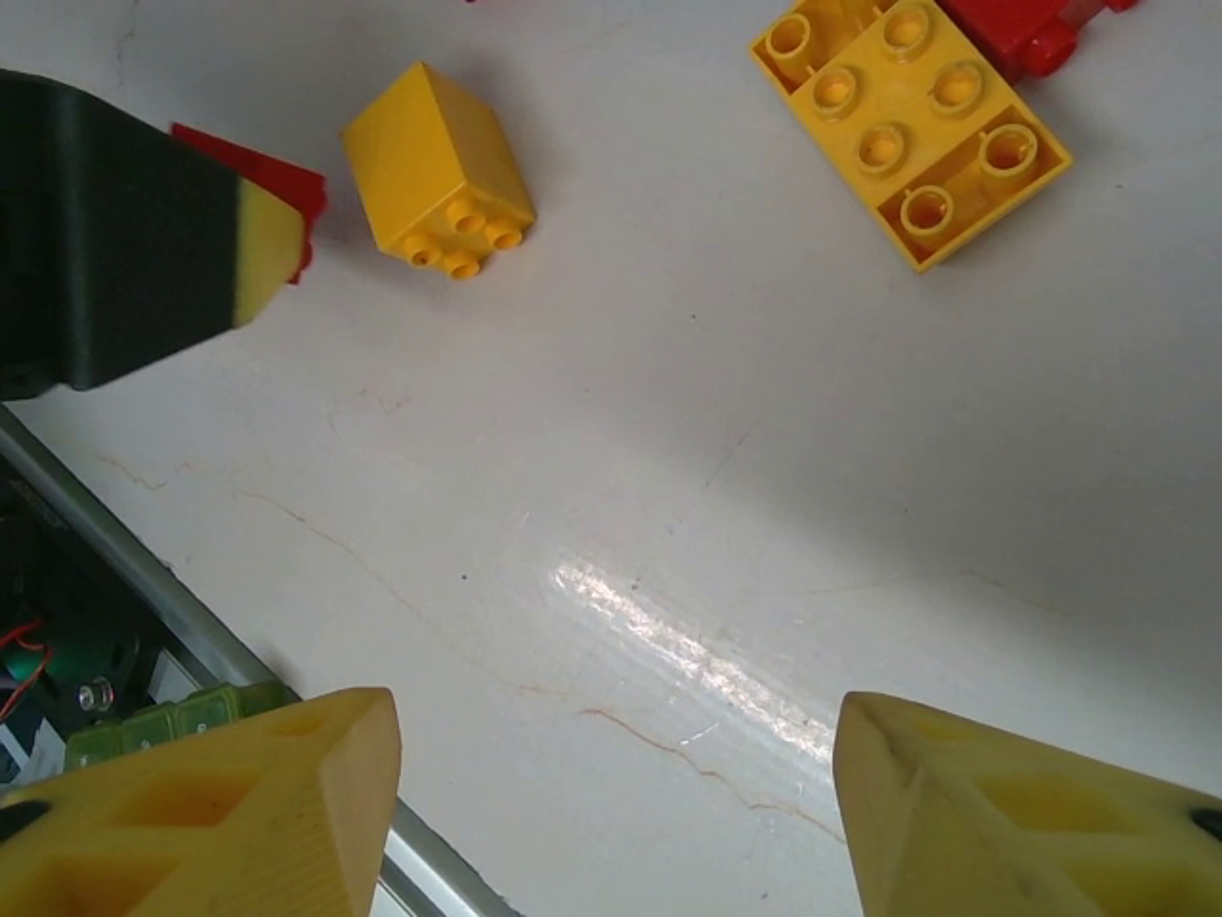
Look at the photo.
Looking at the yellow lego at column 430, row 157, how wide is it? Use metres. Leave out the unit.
0.044
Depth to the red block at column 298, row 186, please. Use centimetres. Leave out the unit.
20.2
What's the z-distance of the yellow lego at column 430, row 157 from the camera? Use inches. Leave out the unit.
7.3
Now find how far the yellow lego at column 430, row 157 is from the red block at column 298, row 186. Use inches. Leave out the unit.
1.7
